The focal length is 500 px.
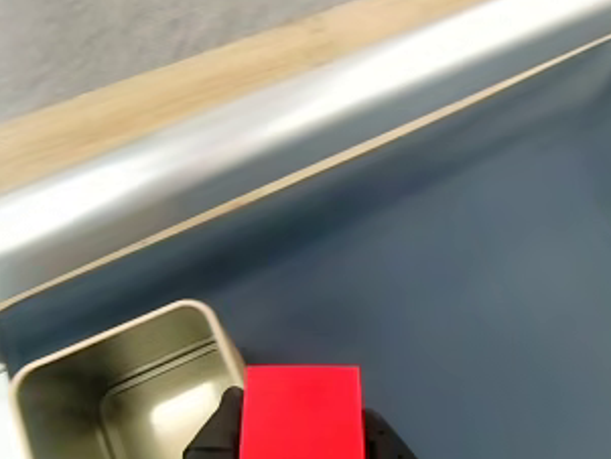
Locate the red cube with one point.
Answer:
(303, 435)

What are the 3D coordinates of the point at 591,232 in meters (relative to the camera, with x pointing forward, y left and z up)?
(0.300, -0.173, -0.003)

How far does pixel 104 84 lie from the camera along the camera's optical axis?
44.89 inches

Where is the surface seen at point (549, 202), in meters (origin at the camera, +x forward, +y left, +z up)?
(0.310, -0.151, 0.015)

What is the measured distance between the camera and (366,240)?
0.299 meters

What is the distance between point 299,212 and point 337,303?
0.063m

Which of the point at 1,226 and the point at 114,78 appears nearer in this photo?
the point at 1,226

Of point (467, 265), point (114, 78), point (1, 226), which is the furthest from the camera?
point (114, 78)

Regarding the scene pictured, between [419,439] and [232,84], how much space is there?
1013 mm

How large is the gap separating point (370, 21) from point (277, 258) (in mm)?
1058

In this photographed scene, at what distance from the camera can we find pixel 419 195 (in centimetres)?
31.3

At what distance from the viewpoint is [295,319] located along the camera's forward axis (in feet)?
0.908

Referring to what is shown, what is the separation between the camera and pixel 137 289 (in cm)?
28.4

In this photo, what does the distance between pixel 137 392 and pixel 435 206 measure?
20.3cm

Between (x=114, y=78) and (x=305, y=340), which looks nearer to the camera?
(x=305, y=340)

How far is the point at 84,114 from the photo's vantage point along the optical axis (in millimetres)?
1109

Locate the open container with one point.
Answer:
[100,431]

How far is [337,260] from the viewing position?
0.293 meters

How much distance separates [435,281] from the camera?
287mm
